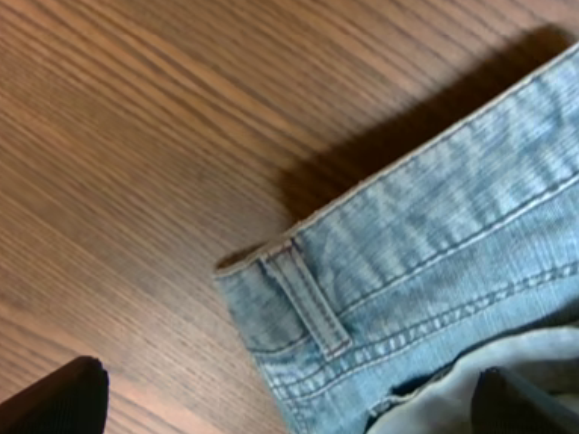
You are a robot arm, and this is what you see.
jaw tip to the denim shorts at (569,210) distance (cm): 13
